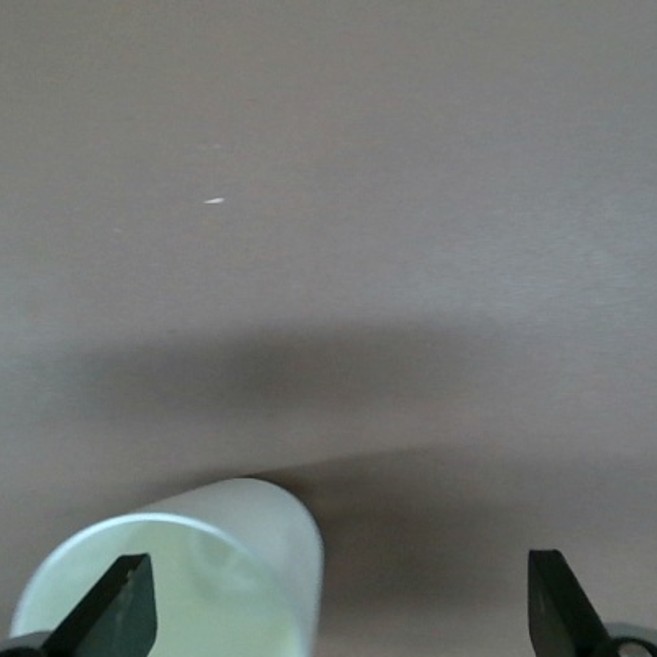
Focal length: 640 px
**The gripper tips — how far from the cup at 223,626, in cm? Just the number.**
8.2

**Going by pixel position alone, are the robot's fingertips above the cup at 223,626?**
yes

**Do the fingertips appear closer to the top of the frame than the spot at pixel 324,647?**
yes

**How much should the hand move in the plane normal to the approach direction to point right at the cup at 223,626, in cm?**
left by 4.4, down by 4.9

